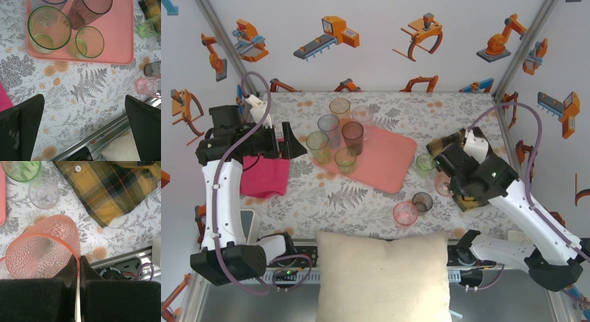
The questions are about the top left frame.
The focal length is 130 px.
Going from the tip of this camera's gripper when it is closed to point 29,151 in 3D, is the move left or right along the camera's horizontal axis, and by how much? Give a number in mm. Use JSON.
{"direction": "left", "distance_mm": 47}

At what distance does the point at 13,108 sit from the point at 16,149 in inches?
1.11

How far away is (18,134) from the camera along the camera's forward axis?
9.3 centimetres

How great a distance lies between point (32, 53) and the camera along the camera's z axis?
1.210ft

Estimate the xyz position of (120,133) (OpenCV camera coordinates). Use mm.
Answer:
(150, 201, 493)

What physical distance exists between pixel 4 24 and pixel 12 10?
0.140ft

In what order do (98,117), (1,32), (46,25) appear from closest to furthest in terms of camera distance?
(46,25) < (1,32) < (98,117)

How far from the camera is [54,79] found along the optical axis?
1.304 ft

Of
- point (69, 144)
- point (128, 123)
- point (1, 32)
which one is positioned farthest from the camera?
point (128, 123)

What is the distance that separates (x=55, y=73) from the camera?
398 millimetres

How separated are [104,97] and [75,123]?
13.8 cm

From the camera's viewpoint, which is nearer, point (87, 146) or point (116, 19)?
point (87, 146)

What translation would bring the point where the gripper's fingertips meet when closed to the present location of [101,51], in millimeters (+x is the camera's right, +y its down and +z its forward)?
(52, -97, 203)

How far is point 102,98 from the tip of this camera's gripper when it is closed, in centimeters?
32.3

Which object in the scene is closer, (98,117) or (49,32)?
(49,32)

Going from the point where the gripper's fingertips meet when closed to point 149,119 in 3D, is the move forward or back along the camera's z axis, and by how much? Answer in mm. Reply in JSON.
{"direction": "back", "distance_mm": 57}

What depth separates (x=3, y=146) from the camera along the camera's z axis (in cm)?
7.6

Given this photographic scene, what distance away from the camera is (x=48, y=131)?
1.282 ft

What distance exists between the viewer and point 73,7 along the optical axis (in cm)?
31.5

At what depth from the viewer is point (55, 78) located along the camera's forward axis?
0.399 metres

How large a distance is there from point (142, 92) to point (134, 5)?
34.8 cm

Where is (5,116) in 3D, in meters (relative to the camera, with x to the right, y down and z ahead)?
(-0.047, 0.023, 0.082)

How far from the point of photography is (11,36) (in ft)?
1.155

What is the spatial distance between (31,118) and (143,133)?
0.093 metres

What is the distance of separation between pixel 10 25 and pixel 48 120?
28.4 centimetres

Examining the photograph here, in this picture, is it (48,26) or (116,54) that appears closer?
(48,26)

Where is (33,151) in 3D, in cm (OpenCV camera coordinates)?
(-13.4, 20.3, 37.4)
